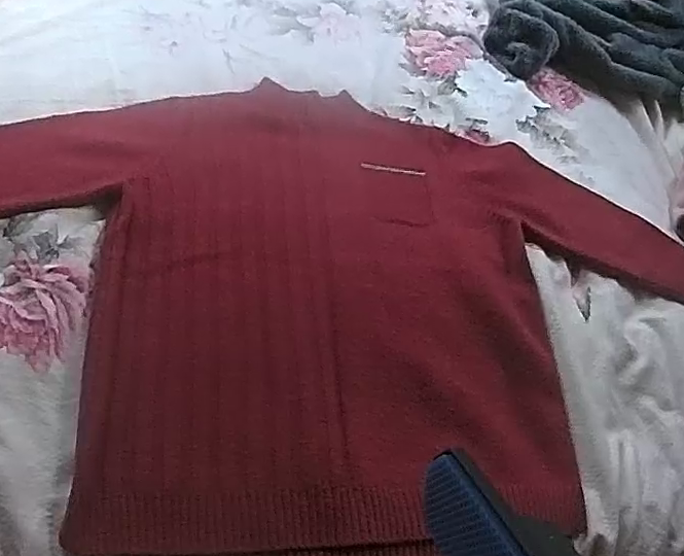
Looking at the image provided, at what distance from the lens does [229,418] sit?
50.5 centimetres

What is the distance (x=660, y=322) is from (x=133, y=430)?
25.24 inches

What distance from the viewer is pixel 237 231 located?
2.091ft

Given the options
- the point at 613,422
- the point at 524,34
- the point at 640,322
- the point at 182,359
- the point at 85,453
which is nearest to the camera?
the point at 85,453

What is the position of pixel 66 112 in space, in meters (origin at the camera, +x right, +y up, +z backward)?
(-0.331, 0.206, -0.700)

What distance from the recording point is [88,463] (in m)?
0.440

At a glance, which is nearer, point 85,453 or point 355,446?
point 85,453

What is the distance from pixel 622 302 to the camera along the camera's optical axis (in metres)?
0.743

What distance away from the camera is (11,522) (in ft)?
1.292

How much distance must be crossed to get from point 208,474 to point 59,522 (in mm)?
122

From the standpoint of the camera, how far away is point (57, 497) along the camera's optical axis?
0.418m

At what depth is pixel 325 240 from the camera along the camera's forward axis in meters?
0.665

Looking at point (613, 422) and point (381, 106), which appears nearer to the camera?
point (613, 422)

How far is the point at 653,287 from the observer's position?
774 millimetres

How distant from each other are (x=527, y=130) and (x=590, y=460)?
20.20 inches

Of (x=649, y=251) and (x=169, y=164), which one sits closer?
(x=169, y=164)

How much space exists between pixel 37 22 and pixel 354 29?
0.515m

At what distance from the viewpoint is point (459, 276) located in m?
0.678

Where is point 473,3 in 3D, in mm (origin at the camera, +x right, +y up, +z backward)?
(288, 532, -1158)

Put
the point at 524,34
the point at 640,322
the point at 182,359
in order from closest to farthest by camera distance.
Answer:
the point at 182,359
the point at 640,322
the point at 524,34

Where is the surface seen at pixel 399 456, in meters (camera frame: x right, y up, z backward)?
(0.055, -0.152, -0.532)

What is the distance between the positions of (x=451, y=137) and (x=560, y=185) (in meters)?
0.166

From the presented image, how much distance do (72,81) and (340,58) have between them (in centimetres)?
41.0
